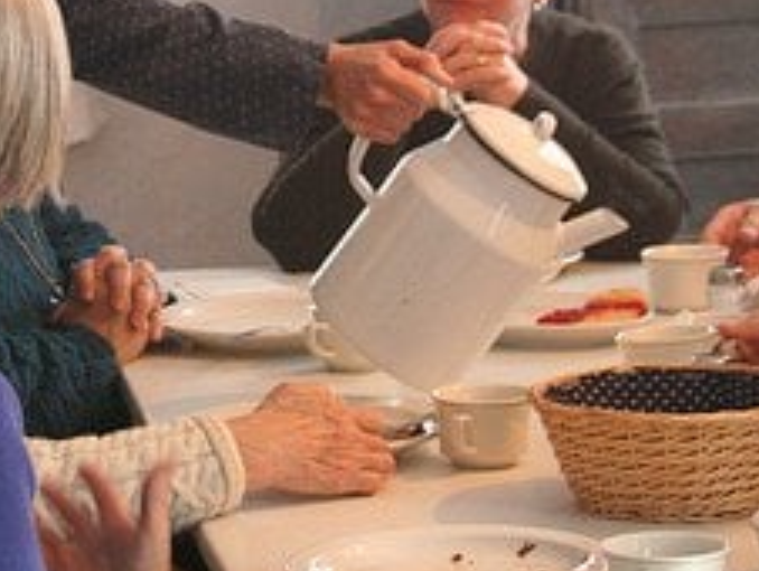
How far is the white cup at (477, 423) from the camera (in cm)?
232.2
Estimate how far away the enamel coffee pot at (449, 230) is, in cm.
236.7
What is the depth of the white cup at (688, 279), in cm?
286.3
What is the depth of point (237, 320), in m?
2.934
